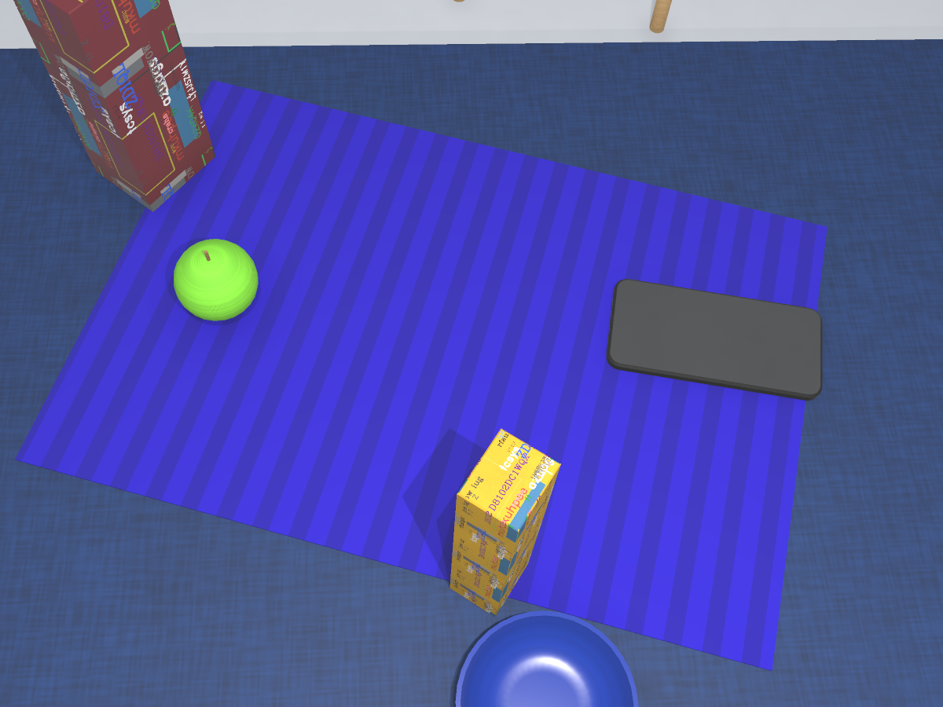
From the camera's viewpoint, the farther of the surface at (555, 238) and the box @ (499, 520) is the surface at (555, 238).
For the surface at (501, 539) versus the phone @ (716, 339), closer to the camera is the surface at (501, 539).
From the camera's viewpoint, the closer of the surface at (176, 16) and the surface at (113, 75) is the surface at (113, 75).
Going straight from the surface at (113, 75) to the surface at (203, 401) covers 23.2 cm.
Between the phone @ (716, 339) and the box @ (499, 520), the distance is 32.4 cm.
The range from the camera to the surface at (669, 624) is 65.5 cm.
